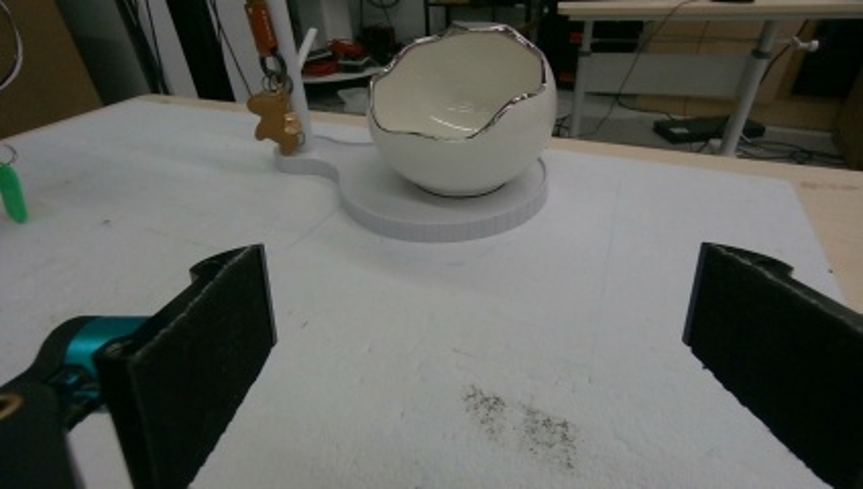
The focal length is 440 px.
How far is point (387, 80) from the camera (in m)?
0.333
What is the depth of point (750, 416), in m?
0.186
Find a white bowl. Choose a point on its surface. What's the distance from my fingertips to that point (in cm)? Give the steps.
Where the fingertips would meet: at (466, 269), depth ≈ 11.2 cm
White bowl: at (463, 94), depth ≈ 35.6 cm
Forward = object depth - fingertip depth = 35.6 - 11.2 = 24.4 cm
Right of the fingertips ≈ 1.7 cm
Down from the fingertips ≈ -12.6 cm
Straight-line distance = √(forward² + right² + down²) = √(24.4² + 1.7² + (-12.6)²) = 27.5 cm
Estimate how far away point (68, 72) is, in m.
1.632
